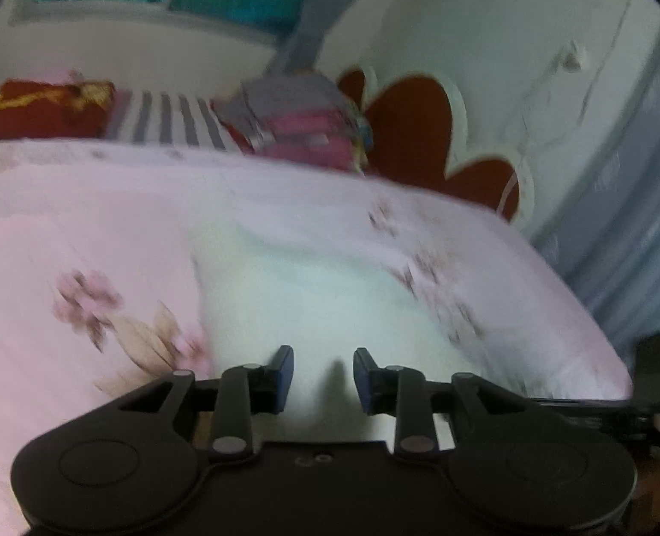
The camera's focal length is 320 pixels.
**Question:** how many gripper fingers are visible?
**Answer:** two

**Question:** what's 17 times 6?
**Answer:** 17 times 6 is 102.

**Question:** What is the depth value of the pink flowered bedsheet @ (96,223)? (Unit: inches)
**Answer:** I'd estimate 8.0 in.

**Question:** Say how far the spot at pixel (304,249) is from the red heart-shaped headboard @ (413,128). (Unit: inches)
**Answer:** Around 46.5 in, point to point.

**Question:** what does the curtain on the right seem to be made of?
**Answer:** fabric

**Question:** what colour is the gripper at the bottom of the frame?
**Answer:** black

